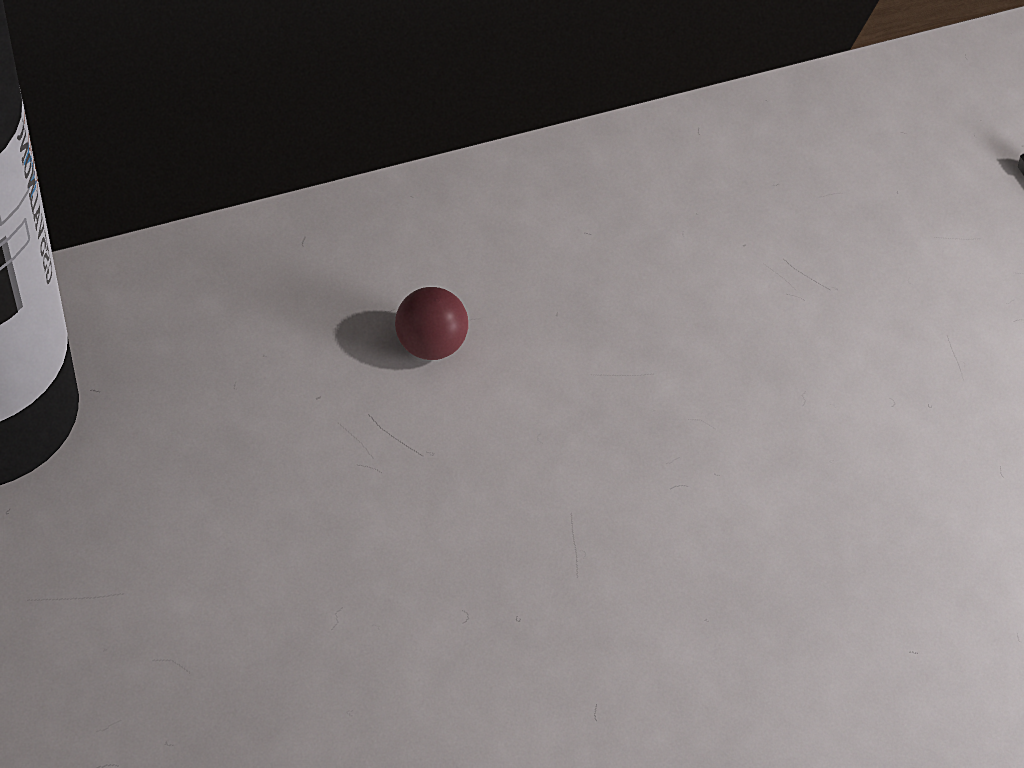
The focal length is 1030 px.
**Question:** distance pixel <20, 166> and the ball at <431, 323>
Report lengths in m.
**Answer:** 0.182 m

**Question:** the depth at the ball at <431, 323> (m)?
**Answer:** 0.438 m

**Question:** What's the distance from my viewpoint to pixel <49, 522> (m)?
**Answer:** 0.381 m

